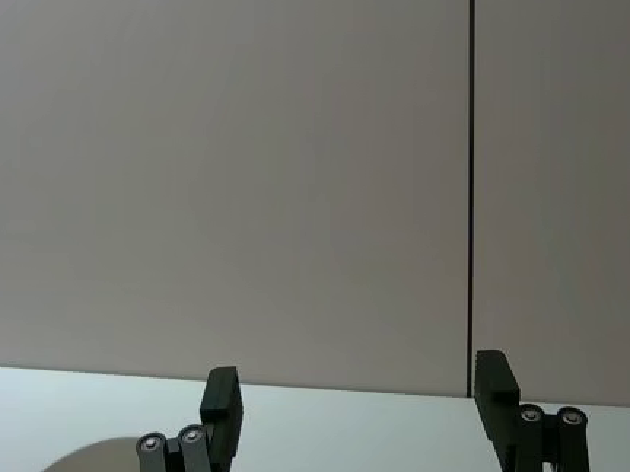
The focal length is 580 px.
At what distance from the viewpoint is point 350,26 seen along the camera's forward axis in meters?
0.43

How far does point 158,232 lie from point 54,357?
8.13 inches

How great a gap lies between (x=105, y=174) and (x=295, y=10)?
23.2 centimetres

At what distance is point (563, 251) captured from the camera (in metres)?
0.46

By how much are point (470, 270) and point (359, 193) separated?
0.12 m

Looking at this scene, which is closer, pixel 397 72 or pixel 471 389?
pixel 397 72

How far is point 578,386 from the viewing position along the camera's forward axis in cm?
49.7

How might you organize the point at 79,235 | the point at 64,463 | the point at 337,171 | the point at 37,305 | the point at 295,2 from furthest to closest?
the point at 37,305 > the point at 79,235 > the point at 337,171 > the point at 295,2 > the point at 64,463

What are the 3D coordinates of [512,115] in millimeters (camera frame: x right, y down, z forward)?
(151, -92, 426)

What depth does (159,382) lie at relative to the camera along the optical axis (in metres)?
0.59

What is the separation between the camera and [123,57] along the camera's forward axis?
0.48 m

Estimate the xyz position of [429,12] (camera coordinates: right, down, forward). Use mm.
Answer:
(85, -166, 414)

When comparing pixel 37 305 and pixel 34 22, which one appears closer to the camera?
pixel 34 22

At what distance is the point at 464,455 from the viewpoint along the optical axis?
46.3cm

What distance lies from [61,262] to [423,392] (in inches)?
14.72

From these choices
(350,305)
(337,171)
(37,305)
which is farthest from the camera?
(37,305)

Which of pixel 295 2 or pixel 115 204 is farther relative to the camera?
pixel 115 204

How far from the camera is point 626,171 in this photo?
420 mm

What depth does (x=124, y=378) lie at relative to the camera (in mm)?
609

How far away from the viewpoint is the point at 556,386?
50.3cm

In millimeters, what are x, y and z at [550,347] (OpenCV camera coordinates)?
(204, 96, 491)

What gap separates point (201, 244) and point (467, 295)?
0.24 meters

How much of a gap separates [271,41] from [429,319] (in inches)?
10.72
